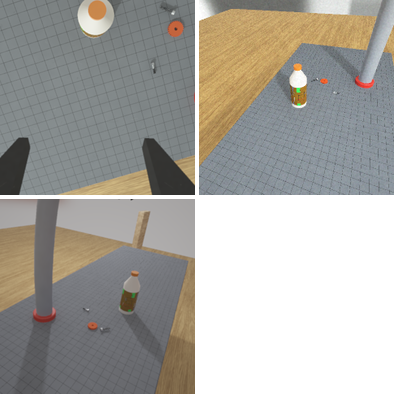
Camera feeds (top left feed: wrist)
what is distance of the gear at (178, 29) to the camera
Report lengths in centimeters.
about 54.8 centimeters
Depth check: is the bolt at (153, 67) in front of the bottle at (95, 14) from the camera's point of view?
nope
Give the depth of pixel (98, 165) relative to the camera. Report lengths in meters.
about 0.626 meters
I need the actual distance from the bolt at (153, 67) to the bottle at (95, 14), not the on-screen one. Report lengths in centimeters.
about 26.2 centimeters
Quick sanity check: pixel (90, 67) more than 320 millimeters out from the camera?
yep
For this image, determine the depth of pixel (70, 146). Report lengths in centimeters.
about 61.0 centimeters
